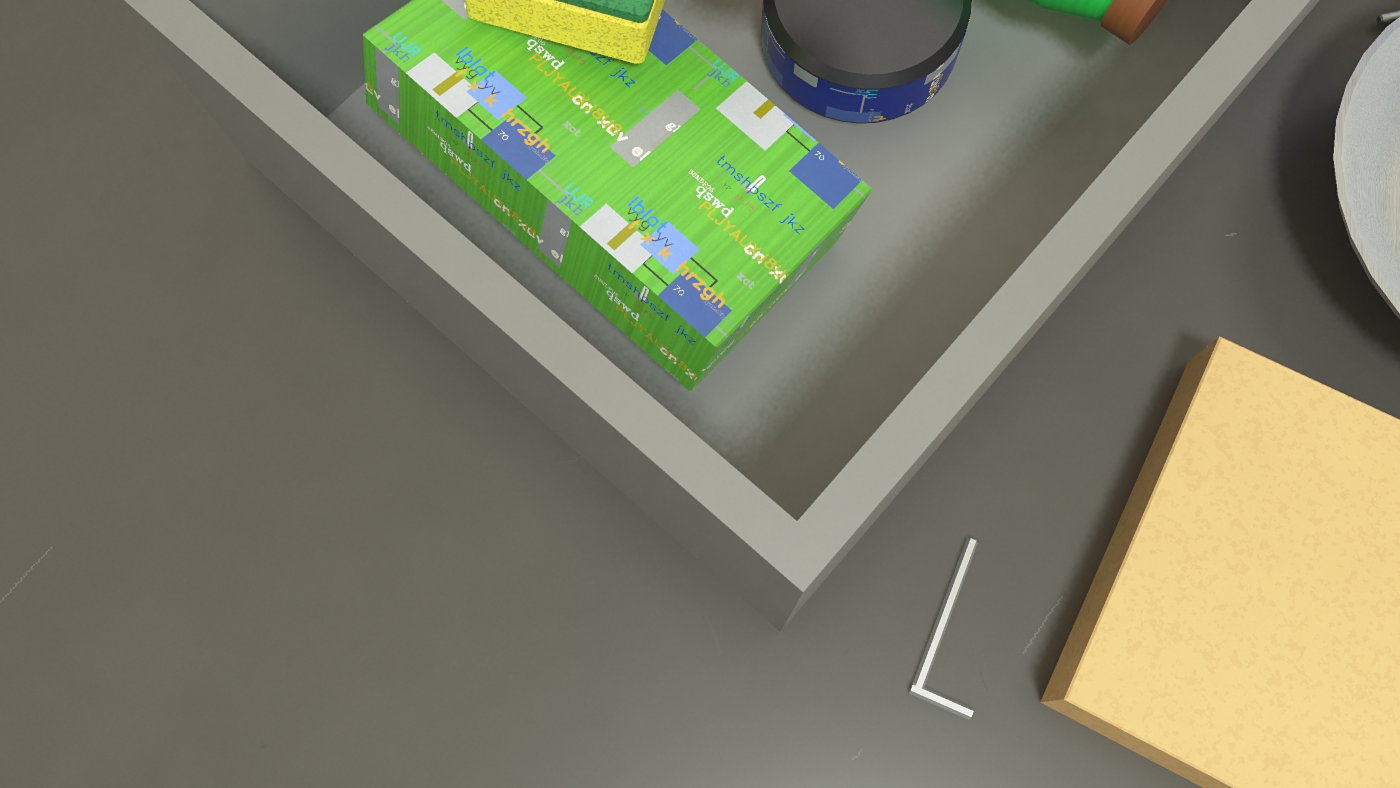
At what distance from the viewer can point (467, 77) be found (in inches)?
16.28

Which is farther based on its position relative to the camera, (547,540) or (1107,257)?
(1107,257)

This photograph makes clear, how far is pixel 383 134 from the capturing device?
492 millimetres

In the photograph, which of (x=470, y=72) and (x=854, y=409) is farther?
(x=854, y=409)

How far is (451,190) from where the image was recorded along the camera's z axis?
0.484 meters

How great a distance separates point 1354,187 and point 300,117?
39.7 cm

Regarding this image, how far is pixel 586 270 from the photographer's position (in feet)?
1.378

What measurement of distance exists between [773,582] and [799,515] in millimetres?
100

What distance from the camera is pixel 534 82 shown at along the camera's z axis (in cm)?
41.9

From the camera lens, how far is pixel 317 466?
45.3 centimetres

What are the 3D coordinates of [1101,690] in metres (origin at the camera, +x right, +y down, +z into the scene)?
(0.137, 0.101, 0.394)

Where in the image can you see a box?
[621, 170]

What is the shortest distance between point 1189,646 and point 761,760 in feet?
0.508

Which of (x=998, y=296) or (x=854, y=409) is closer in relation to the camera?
(x=998, y=296)

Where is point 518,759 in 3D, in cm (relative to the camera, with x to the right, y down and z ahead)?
(-6.6, 13.3, 42.1)

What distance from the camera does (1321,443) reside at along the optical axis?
0.418 metres

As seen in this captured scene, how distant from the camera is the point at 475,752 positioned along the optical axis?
422 millimetres

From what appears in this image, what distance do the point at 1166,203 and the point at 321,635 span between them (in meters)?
0.380
